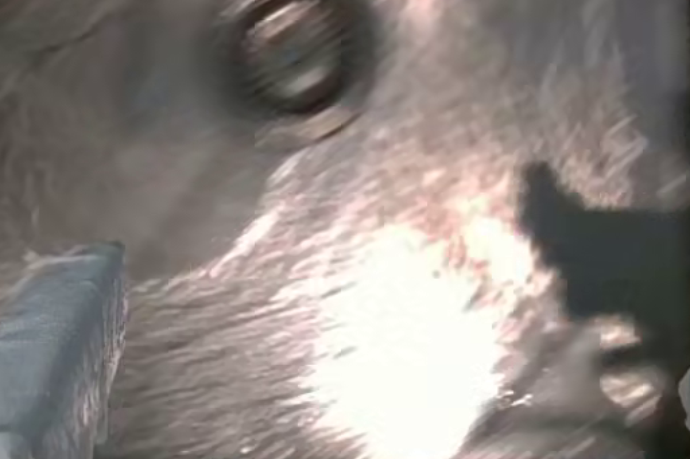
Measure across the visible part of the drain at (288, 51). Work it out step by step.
True span ≈ 9.8 cm
Edges: (224, 51), (371, 51)
Apparent span = 371 - 224 = 147 px
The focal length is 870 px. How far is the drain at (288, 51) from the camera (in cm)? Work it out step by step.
Distance = focal length × true span / apparent span = 870 × 9.8 / 147 = 58.0 cm
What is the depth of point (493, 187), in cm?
53.2
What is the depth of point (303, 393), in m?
0.555
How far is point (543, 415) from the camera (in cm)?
51.4
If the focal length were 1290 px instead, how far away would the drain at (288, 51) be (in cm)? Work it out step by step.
Distance = focal length × true span / apparent span = 1290 × 9.8 / 147 = 86.0 cm
